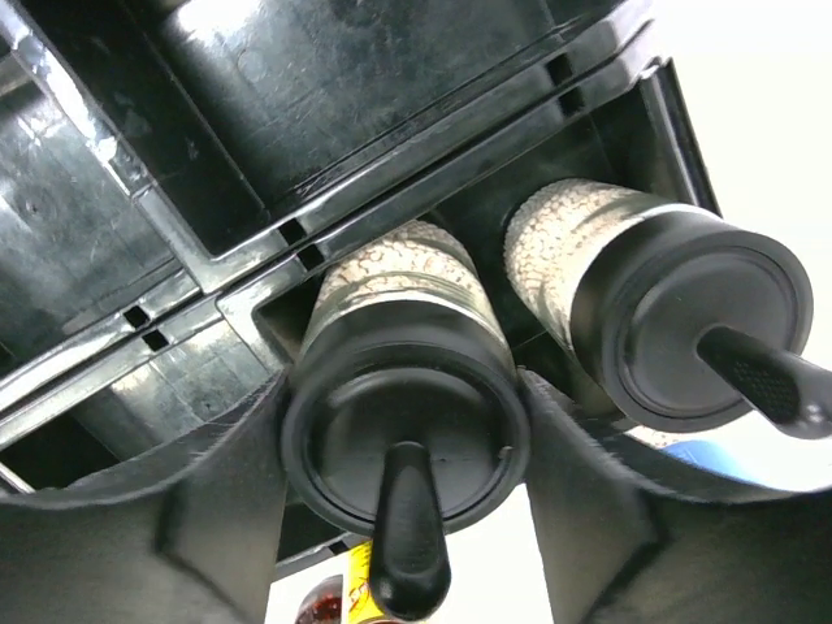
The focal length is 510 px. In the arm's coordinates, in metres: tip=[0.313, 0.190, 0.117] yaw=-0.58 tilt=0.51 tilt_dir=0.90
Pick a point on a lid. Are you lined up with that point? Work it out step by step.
Lid: pixel (685, 273)
Going straight down, the gripper lands at: (407, 383)
Gap right in the image ≈ 0.073 m
Gap up in the image ≈ 0.035 m
Image right, in the arm's axes = (cos(yaw), sin(yaw)) = (cos(-0.58), sin(-0.58)) = (0.836, -0.548)
Image up, in the arm's axes = (-sin(yaw), cos(yaw)) = (0.548, 0.836)
Move = gap right * image right + gap up * image up = 0.073 * (0.836, -0.548) + 0.035 * (0.548, 0.836) = (0.080, -0.011) m
New position = tip + move = (0.313, 0.190) + (0.080, -0.011) = (0.393, 0.179) m
Length of the move = sqrt(0.080^2 + (-0.011)^2) = 0.081 m
Lined up (within 0.02 m)? 0.081 >= 0.02, so no
